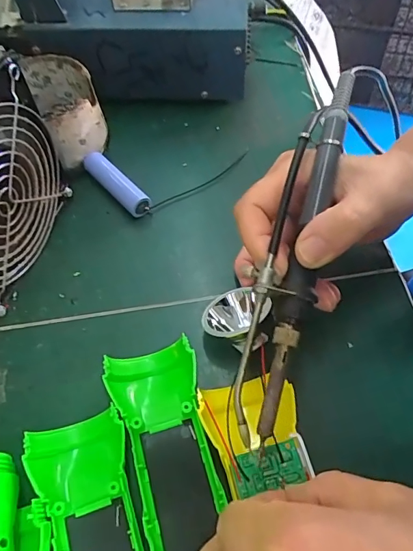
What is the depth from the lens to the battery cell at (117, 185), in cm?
33.4
